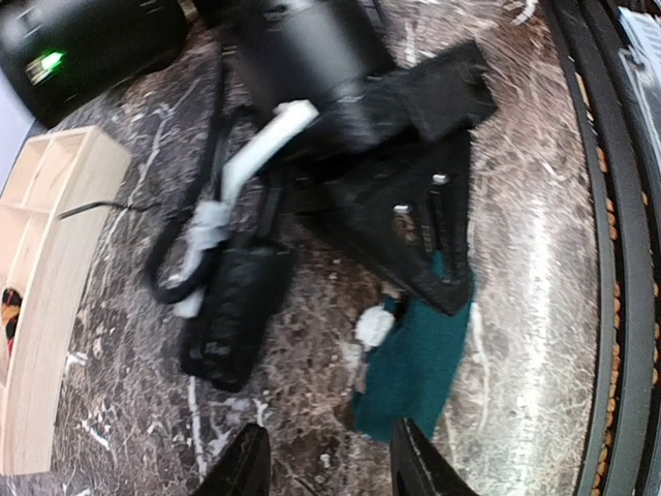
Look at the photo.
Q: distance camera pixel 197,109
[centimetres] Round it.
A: 28 cm.
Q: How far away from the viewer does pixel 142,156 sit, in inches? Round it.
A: 11 in.
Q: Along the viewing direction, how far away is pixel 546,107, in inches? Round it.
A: 7 in.
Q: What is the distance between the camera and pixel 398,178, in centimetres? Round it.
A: 11 cm.
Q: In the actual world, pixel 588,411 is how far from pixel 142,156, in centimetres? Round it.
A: 37 cm.
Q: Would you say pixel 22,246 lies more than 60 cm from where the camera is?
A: Nope.
